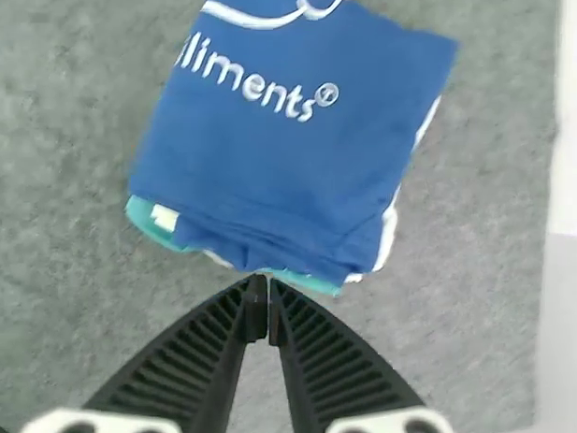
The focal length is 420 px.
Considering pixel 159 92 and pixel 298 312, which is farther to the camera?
pixel 159 92

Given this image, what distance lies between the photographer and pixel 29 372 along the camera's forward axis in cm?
26.1

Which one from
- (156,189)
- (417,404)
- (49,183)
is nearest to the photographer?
(417,404)

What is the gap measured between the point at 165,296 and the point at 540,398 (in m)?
0.38

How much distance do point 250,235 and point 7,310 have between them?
15.4 cm

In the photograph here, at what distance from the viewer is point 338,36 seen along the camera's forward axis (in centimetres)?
25.7

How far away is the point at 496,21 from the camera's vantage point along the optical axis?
0.36m

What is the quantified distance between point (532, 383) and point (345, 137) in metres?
0.34

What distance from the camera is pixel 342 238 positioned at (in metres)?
0.24

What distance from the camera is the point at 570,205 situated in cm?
40.3

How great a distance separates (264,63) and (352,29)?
0.194ft

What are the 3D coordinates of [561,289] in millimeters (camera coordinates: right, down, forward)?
(270, 72, 413)

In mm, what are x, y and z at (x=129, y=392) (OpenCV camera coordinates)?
(-32, 35, 85)

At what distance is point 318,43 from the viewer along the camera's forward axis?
0.837 feet

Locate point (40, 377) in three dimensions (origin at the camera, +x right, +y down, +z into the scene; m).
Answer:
(-0.154, 0.100, 0.264)

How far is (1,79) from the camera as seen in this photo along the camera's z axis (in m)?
0.24

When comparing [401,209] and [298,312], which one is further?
[401,209]

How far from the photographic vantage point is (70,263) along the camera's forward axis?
0.867 ft

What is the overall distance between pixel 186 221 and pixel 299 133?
0.08 metres

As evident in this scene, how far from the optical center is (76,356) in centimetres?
27.0

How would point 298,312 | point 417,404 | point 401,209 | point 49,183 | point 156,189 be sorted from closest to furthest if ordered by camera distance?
point 417,404, point 298,312, point 156,189, point 49,183, point 401,209

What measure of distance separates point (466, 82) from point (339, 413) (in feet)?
1.12
